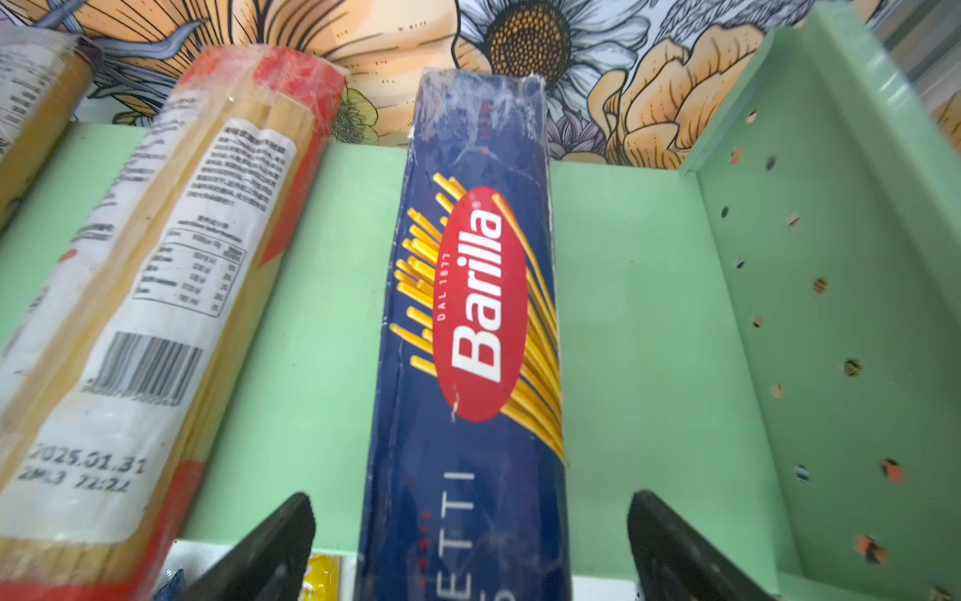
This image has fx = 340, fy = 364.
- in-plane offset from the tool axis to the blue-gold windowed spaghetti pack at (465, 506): left by 0.0 inches, up by 0.3 inches
